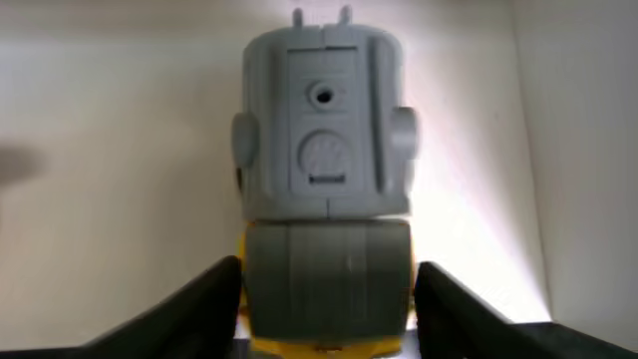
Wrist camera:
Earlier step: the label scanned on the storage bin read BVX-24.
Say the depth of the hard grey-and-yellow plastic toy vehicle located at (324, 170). Roughly 83 mm.
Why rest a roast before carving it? Resting helps the meat keep more of its juices when it is cut.
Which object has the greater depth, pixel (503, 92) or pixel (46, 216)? I think pixel (503, 92).
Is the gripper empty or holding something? Holding something
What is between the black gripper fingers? A grey and yellow plastic object is between the black gripper fingers.
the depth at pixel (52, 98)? Somewhere near 146 mm.
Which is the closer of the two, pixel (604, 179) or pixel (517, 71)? That would be pixel (604, 179).
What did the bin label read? BVX-24
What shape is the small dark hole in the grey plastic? Round
